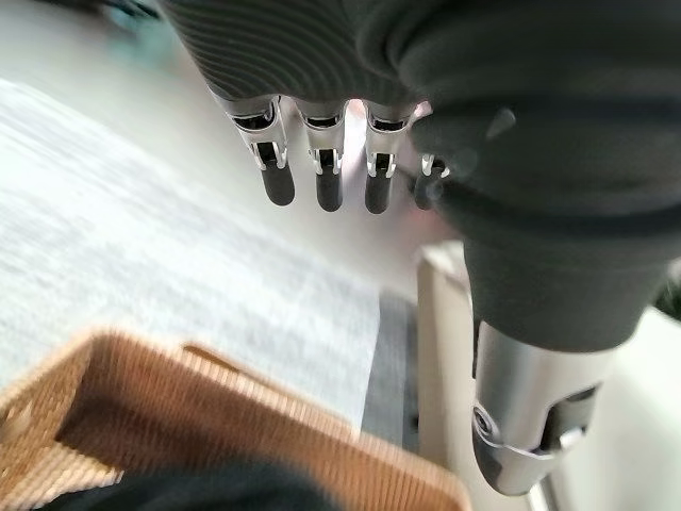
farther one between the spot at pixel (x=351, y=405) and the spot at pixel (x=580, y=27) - The spot at pixel (x=351, y=405)
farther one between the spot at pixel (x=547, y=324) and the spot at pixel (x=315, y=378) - The spot at pixel (x=315, y=378)
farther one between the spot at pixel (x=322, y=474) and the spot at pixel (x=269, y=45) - The spot at pixel (x=322, y=474)
